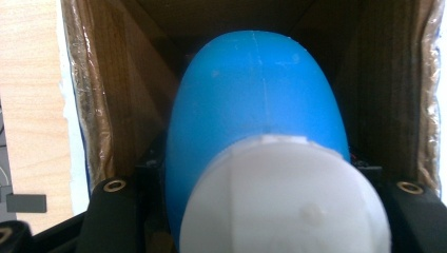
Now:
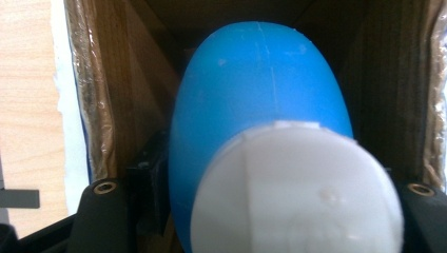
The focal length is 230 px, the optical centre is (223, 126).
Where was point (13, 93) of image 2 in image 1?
[20, 100]
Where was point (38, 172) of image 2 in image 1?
[45, 177]
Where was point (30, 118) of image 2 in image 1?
[36, 124]
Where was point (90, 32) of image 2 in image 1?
[87, 43]
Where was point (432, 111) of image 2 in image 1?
[425, 114]
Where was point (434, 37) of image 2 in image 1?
[425, 40]
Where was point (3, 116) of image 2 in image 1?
[12, 123]
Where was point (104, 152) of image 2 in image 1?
[102, 158]
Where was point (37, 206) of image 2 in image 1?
[44, 210]
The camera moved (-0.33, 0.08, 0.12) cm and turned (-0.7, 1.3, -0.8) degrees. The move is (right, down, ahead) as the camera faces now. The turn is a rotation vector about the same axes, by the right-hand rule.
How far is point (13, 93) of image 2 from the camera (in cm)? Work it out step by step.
Same point in image 1: (20, 100)
Lens distortion: small
Without the rotation = (20, 100) rotated by (0.7, -1.3, 0.8) degrees = (11, 94)
Parallax in x = 11 − 13 = -2 px, too small to triangulate
Depth ≈ 24.2 cm
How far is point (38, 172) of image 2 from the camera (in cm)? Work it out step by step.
Same point in image 1: (45, 177)
Lens distortion: small
Without the rotation = (45, 177) rotated by (0.7, -1.3, 0.8) degrees = (36, 172)
Parallax in x = 36 − 38 = -2 px, too small to triangulate
Depth ≈ 24.9 cm
